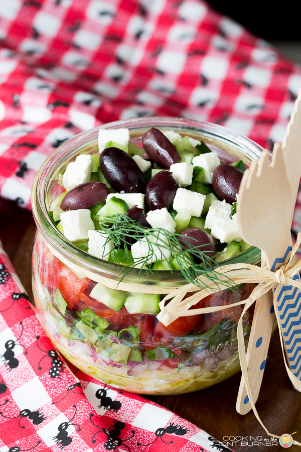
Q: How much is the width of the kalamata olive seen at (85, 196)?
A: 0.012 metres
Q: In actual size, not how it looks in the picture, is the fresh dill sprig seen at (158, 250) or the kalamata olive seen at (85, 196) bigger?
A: the fresh dill sprig
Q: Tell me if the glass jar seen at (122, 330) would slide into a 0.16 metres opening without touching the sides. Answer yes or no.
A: yes
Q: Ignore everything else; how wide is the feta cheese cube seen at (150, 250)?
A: 0.011 metres
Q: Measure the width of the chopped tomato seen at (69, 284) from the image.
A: 0.014 metres
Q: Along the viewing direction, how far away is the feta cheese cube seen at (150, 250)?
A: 0.291 metres
